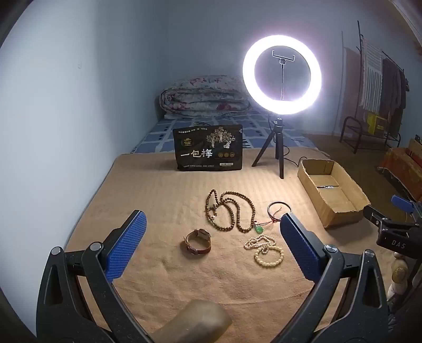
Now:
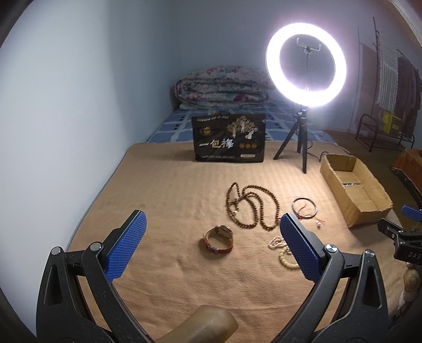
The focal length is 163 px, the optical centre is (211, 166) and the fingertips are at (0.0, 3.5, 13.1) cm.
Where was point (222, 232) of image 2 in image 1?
[201, 235]
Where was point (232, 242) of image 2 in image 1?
[210, 244]
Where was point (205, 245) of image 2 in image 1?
[186, 247]
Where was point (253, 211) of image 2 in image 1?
[230, 215]
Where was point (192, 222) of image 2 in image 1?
[174, 227]
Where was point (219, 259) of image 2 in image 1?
[199, 259]
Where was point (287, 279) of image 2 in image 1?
[263, 276]
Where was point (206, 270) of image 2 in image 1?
[187, 268]
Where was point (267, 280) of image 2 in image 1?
[243, 277]
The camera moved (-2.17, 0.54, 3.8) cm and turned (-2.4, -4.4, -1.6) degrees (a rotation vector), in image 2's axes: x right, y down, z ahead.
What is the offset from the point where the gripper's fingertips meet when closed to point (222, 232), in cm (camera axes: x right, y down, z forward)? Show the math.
In image 1: (201, 235)
Lens distortion: too large to triangulate
Depth ≈ 31.1 cm
Right of the camera ≈ 2.3 cm
Down from the camera ≈ 13.3 cm
From the fingertips = (right, down, depth) - fingertips = (2.3, 13.3, 31.1) - (0.0, 3.5, 13.1) = (2.3, 9.8, 18.0) cm
Between the fingers? no
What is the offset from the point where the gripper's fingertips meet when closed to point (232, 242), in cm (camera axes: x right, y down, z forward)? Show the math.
In image 1: (210, 244)
Lens distortion: too large to triangulate
Depth ≈ 28.5 cm
Right of the camera ≈ 4.1 cm
Down from the camera ≈ 14.5 cm
From the fingertips = (right, down, depth) - fingertips = (4.1, 14.5, 28.5) - (0.0, 3.5, 13.1) = (4.1, 11.0, 15.4) cm
Between the fingers? no
